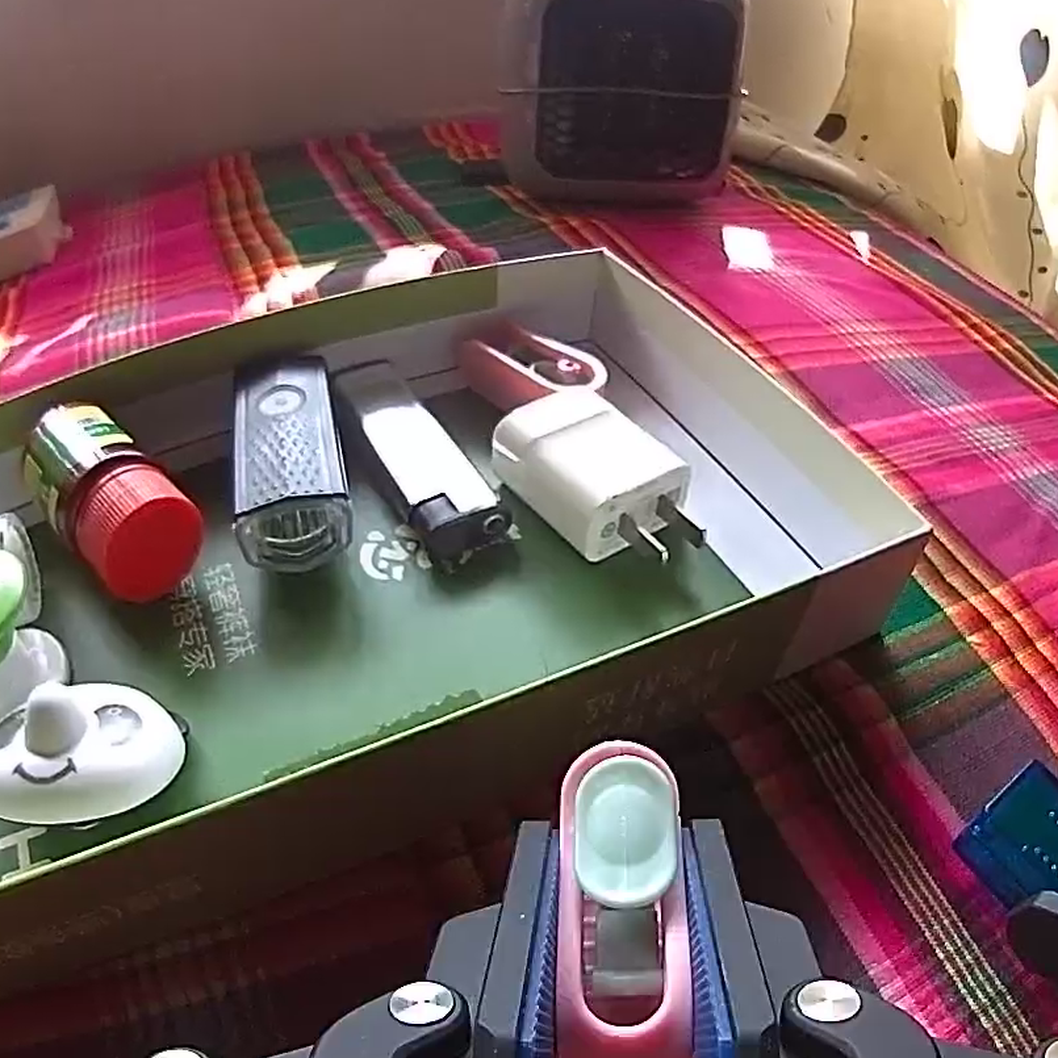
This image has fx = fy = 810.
<question>in the image, relative to the pink holder at pixel column 602, row 1052, is the green box at pixel column 362, row 701 left or right?</question>
<answer>Left</answer>
<question>Toward the pink nail clipper at pixel column 624, row 981, how far does the white charger at pixel column 588, row 469 need to go in each camera direction: left/right, up/down, forward/back?</question>
<answer>Right by 0.7cm; down by 8.5cm; back by 8.7cm</answer>
<question>For reaching the pink holder at pixel column 602, row 1052, does the white charger go up or down in the picture?</question>
<answer>Down</answer>
<question>Which direction in the image, down or up, should the pink nail clipper be moved toward the green box at pixel column 362, row 701?</question>
<answer>Up</answer>
